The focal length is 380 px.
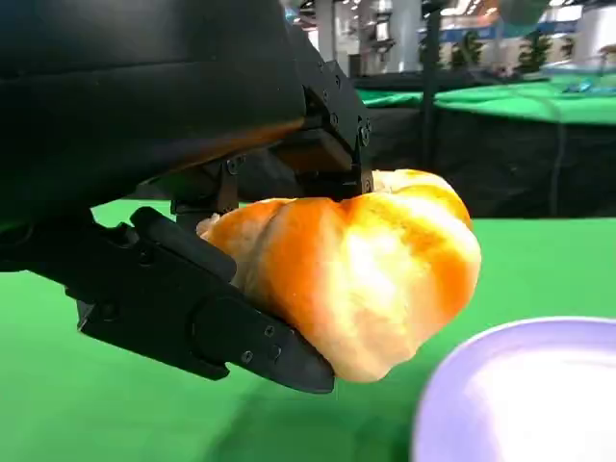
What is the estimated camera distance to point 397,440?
0.576 ft

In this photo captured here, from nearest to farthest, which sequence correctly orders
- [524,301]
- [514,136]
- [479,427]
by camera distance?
[479,427], [524,301], [514,136]

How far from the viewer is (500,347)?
20.7 cm

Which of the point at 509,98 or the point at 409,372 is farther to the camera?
the point at 509,98

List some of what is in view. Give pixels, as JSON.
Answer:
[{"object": "roll", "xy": [366, 264]}]

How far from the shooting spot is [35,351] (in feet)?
0.834

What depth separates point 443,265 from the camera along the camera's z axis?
12.2 cm

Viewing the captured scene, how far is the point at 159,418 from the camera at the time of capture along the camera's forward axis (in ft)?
0.644

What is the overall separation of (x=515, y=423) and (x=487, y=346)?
1.59 inches

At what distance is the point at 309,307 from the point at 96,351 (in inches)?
8.27

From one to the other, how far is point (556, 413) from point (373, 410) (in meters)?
0.086

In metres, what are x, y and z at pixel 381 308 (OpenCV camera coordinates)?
(0.020, 0.022, 0.112)

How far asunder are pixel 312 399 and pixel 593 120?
0.738 metres

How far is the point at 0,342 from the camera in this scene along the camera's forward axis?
0.878ft

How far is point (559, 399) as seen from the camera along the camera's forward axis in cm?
18.5

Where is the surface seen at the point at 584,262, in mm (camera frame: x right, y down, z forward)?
(233, 26, 322)

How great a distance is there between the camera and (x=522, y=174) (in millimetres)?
724

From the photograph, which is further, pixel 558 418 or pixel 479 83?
pixel 479 83
